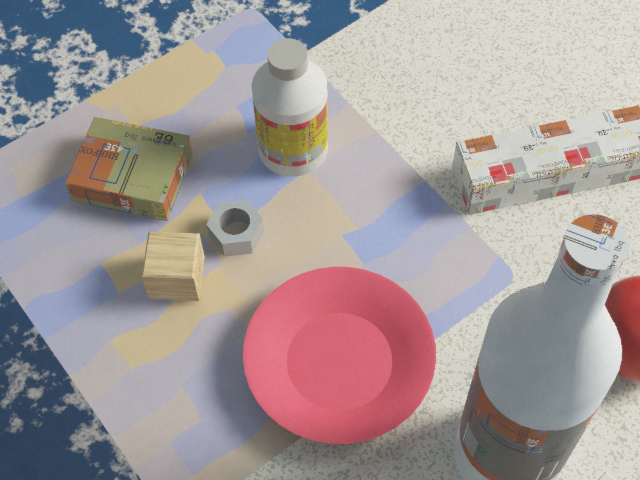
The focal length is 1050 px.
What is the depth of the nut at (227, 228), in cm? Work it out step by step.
Physical size ≈ 4.3 cm
Edge pixels: (208, 231), (262, 224)
Size in pixels = √((262 − 208)² + (231 − 224)²) = 54 px
Depth = focal length × physical size / size in pixels = 1050 × 4.3 / 54 = 83.6 cm
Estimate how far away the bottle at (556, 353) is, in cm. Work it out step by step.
Physical size ≈ 7.4 cm
Edge pixels: (485, 333), (617, 371)
Size in pixels = √((617 − 485)² + (371 − 333)²) = 137 px
Depth = focal length × physical size / size in pixels = 1050 × 7.4 / 137 = 56.7 cm
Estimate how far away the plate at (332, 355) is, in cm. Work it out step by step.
Physical size ≈ 14.0 cm
Edge pixels: (243, 355), (435, 355)
Size in pixels = 435 − 243 = 192 px
Depth = focal length × physical size / size in pixels = 1050 × 14.0 / 192 = 76.6 cm
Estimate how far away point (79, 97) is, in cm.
198.2
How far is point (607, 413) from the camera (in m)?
0.767
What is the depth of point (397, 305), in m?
0.796
